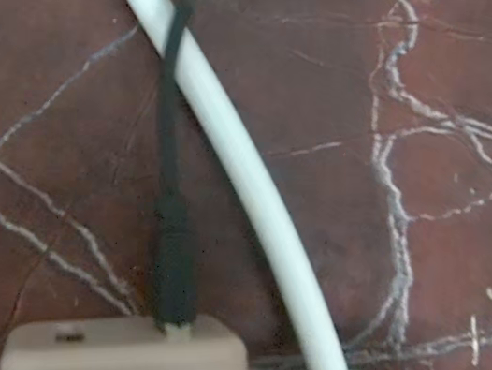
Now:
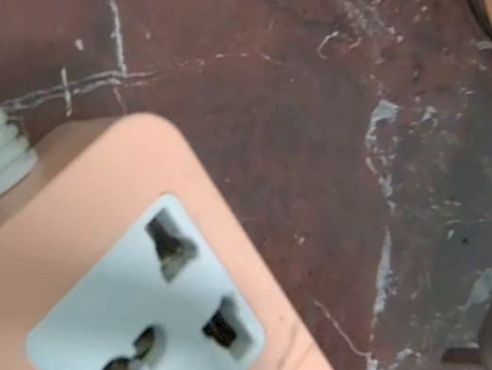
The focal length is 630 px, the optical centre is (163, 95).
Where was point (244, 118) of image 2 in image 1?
out of view
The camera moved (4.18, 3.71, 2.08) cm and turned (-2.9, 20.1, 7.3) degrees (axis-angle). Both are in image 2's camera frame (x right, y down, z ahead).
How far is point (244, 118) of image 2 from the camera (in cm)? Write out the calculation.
Match in image 1: out of view, so can't triangulate
Depth ≈ 15.6 cm
